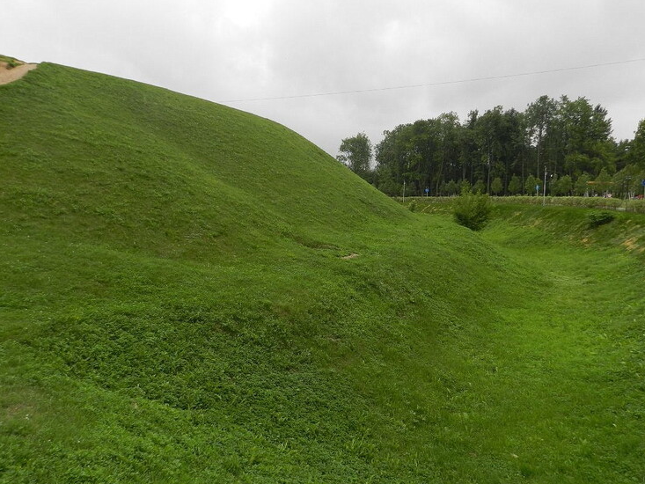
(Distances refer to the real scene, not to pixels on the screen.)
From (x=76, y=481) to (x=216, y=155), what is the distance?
2324 centimetres

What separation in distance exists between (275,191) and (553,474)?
20.7 meters

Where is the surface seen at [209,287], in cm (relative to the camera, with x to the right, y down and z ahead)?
(-361, 145, 1202)

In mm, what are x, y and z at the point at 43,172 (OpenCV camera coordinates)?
(-11456, -2856, 15640)

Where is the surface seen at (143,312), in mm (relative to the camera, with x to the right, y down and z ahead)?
(-4698, 1866, 9939)

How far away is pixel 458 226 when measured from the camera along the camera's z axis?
32.4 m

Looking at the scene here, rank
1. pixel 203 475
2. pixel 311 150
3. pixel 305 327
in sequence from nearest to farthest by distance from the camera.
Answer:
1. pixel 203 475
2. pixel 305 327
3. pixel 311 150

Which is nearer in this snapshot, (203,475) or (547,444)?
(203,475)

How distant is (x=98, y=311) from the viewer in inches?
374

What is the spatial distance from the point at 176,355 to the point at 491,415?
8.24m

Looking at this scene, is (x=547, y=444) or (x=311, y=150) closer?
(x=547, y=444)

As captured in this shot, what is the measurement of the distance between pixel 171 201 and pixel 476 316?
14793mm

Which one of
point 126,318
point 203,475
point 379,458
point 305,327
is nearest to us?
point 203,475

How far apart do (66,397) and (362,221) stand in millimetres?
21020

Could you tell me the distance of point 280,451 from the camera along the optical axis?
296 inches

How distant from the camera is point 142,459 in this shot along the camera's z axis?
238 inches

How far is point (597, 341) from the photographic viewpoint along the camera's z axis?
13.2 metres

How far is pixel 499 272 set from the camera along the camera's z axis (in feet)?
70.7

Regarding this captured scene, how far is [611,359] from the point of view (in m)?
11.6

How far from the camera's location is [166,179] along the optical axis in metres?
19.0

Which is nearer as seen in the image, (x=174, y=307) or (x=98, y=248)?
(x=174, y=307)

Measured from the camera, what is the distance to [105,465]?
5.65 m

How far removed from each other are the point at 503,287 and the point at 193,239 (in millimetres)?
15913
